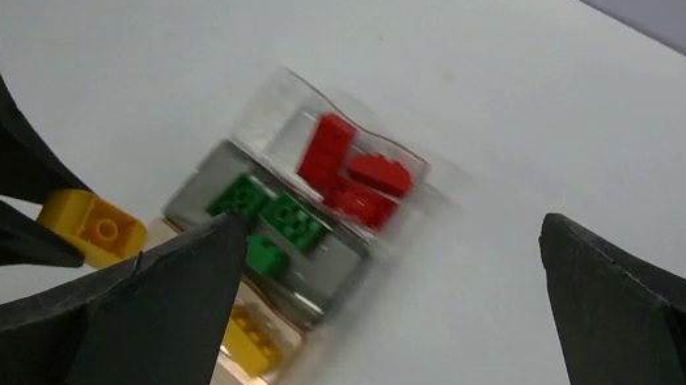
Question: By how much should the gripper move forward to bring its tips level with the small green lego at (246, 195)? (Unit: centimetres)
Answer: 18.9

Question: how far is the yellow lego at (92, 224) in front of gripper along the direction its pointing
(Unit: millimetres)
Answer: 79

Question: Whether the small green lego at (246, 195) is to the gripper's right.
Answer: Nope

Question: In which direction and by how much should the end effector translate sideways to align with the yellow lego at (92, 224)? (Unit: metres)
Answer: left by 0.181

